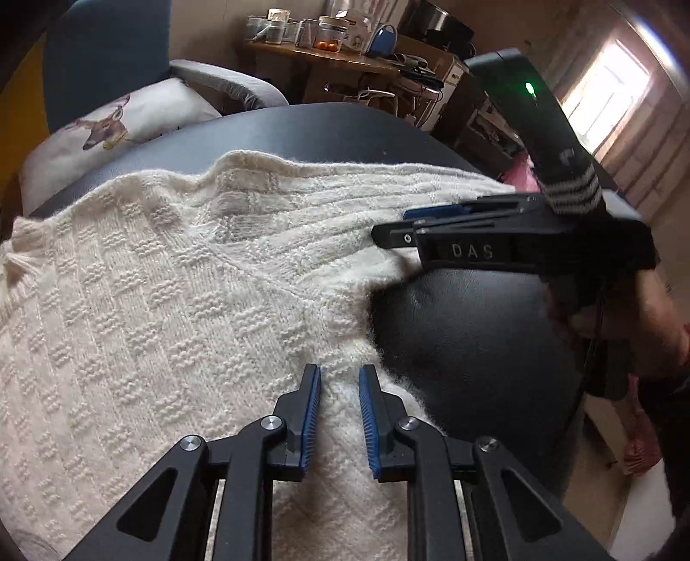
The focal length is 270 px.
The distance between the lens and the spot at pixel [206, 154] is 8.0 in.
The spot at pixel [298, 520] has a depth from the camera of 3.3 in.
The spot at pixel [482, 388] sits 6.1 in from the camera.
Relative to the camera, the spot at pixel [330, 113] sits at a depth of 12.9 in.
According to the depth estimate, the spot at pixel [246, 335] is 4.9 in from the camera.
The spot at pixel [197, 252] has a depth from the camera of 5.4 in.
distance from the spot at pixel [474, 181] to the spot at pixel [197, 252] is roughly 13.7 in
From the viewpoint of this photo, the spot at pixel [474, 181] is 12.1 in away.
